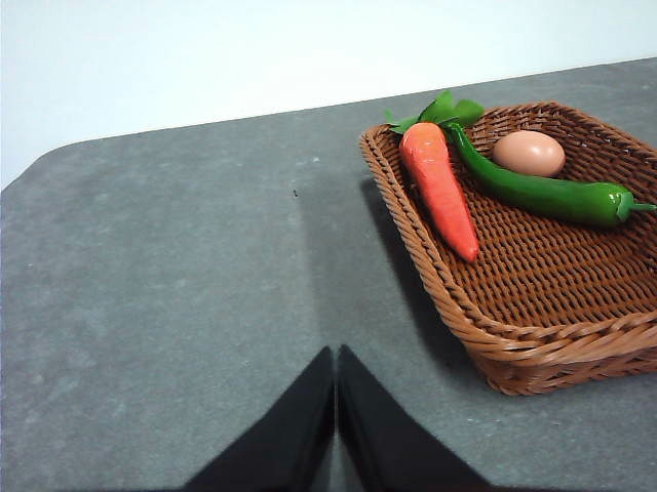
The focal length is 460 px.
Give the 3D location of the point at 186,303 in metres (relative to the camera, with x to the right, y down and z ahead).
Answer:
(-0.111, 0.042, 0.344)

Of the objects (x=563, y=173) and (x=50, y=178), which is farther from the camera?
(x=50, y=178)

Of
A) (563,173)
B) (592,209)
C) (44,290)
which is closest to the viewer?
(592,209)

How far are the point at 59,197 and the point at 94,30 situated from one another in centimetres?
24.1

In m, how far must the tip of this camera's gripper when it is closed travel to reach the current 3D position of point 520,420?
0.16

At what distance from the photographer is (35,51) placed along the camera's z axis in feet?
2.02

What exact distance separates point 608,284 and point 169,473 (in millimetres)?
277

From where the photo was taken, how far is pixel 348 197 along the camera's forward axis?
0.46m

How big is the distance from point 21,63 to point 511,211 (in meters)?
0.65

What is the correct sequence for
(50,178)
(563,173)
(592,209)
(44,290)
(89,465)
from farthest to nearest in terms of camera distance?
1. (50,178)
2. (563,173)
3. (44,290)
4. (592,209)
5. (89,465)

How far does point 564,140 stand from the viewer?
418 millimetres

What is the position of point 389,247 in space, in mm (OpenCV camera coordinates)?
(43, 1, 377)

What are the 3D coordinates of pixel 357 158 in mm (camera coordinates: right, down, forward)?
(25, -102, 538)

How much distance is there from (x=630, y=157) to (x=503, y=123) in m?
0.12

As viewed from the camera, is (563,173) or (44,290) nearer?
(44,290)

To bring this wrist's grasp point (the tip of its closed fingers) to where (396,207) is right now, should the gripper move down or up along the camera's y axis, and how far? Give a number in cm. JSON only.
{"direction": "up", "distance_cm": 5.5}

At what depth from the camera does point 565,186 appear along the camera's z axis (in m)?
0.35

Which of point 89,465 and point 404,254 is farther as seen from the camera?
point 404,254

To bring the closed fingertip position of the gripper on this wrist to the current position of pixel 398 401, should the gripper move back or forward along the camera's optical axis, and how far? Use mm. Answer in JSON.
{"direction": "forward", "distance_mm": 129}

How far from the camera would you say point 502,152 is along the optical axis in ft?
1.34

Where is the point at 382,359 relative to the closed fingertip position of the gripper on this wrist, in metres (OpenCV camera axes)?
(0.027, 0.038, 0.155)

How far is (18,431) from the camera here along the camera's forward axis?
0.864 ft

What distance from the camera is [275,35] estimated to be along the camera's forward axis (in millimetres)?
652

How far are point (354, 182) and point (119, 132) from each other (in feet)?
1.35

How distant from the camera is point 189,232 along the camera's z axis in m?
0.43

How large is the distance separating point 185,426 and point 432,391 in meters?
0.14

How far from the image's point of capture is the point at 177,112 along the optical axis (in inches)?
27.12
